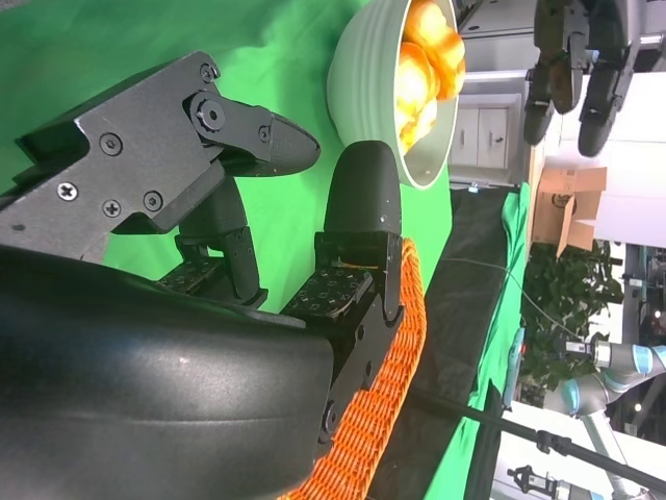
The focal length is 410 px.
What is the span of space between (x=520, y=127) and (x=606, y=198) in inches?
30.85

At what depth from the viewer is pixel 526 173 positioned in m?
2.170

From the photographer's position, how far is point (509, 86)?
79.60 inches

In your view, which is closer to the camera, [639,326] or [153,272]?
[153,272]

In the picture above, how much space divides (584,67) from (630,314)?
5549 millimetres

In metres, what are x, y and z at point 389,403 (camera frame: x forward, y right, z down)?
(0.486, 0.063, 0.186)

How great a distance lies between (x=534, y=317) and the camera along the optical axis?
13.106 ft

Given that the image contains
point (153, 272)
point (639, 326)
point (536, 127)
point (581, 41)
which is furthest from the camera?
point (639, 326)

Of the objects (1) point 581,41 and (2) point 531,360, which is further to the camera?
(2) point 531,360

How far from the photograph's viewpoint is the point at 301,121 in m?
0.377

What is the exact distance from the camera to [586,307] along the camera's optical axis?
412.0cm

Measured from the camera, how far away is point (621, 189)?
225.9 centimetres

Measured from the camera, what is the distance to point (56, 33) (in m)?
0.202

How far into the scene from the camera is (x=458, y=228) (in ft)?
4.119

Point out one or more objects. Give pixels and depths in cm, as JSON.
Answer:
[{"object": "bowl", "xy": [385, 94], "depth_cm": 32.5}]

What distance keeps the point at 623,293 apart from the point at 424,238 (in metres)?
4.713

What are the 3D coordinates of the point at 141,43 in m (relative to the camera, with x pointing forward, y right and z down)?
(0.239, -0.117, -0.123)

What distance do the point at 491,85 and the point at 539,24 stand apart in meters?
1.924
